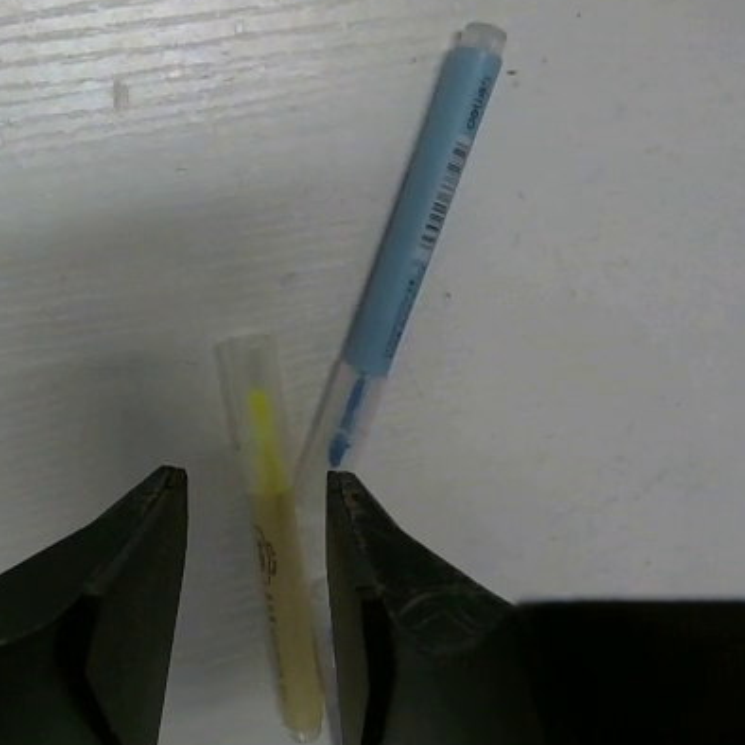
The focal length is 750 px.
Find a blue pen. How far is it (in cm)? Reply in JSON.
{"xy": [473, 63], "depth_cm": 16.4}
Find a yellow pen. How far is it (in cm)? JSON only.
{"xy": [246, 358], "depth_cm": 18.1}
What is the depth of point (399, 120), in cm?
17.2
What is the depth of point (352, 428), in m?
0.191
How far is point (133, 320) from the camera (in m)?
0.175
